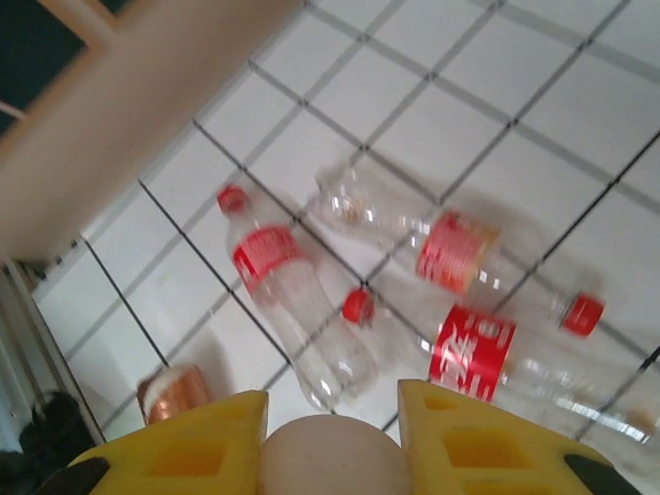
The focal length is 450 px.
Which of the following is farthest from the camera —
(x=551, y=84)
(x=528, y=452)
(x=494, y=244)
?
(x=551, y=84)

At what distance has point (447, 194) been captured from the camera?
0.417 m

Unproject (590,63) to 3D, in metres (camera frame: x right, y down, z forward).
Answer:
(0.236, -0.167, 0.409)

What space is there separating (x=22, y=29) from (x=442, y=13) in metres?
0.432

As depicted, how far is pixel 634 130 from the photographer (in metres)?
0.379

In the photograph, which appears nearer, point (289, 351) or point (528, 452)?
point (528, 452)

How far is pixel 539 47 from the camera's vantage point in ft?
1.413

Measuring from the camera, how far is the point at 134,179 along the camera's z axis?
0.560 m

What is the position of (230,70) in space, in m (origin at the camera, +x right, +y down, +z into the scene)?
(-0.124, -0.222, 0.561)

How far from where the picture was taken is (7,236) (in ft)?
1.842

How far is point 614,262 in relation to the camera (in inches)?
13.96

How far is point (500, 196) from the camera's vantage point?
15.75 inches

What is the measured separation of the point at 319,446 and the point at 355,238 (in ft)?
1.183

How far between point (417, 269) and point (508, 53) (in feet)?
0.806

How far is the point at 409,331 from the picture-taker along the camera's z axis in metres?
0.391

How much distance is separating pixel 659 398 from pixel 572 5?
35.6 centimetres

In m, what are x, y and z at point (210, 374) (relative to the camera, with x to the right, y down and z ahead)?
(-0.117, 0.124, 0.441)

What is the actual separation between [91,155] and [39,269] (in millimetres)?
172

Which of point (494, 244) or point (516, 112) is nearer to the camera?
point (494, 244)

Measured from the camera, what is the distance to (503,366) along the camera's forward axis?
0.306m

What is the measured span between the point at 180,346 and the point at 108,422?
0.361ft

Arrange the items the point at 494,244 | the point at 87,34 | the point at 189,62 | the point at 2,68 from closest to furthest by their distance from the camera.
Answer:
1. the point at 494,244
2. the point at 2,68
3. the point at 87,34
4. the point at 189,62

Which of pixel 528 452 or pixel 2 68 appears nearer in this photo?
pixel 528 452
